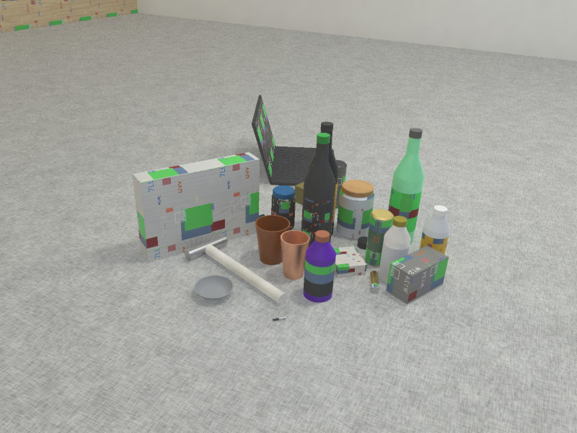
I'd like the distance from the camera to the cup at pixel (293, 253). Approximately 1.15 m.
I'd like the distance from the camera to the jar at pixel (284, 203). Approximately 1.34 m.
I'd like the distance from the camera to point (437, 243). Approximately 1.20 m.
